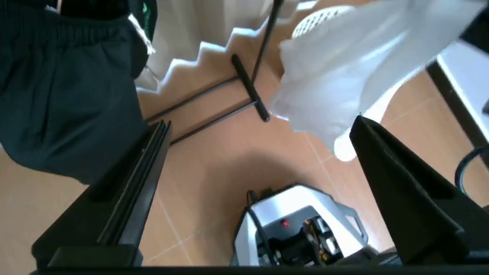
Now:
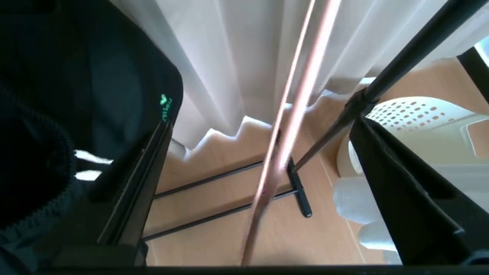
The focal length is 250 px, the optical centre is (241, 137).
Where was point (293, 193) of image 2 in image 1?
[253, 104]
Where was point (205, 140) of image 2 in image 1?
[171, 70]
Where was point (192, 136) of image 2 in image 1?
[160, 65]
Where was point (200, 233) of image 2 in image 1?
[181, 149]
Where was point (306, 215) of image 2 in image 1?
[265, 120]
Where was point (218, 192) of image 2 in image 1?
[190, 114]
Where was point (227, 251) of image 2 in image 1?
[206, 159]
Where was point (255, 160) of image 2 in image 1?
[217, 83]
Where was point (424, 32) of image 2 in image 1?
out of view
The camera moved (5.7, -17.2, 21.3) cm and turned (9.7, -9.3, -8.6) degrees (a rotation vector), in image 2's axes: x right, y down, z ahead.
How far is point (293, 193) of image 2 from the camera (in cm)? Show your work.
In image 1: (253, 104)
Lens distortion: small
Corrected for the turn = (253, 104) rotated by (-9.7, 9.3, 8.6) degrees = (296, 151)
Parallax in y = 151 - 193 = -42 px
Pixels from centre = 151 - 137 = 14 px
Depth = (focal length × move down - pixels from centre × move ahead) / parallax = (250 × (-17.2) - 14 × 21.3) / (-42) = (-4300 - 298.2) / (-42) = -4598.2 / (-42) = 109.5 cm
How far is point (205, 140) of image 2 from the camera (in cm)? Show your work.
In image 1: (171, 70)
Lens distortion: small
Corrected for the turn = (171, 70) rotated by (-9.7, 9.3, 8.6) degrees = (222, 109)
Parallax in y = 109 - 140 = -31 px
Pixels from centre = 109 - 137 = -28 px
Depth = (focal length × move down - pixels from centre × move ahead) / parallax = (250 × (-17.2) - (-28) × 21.3) / (-31) = (-4300 - (-596.4)) / (-31) = -3703.6 / (-31) = 119.5 cm
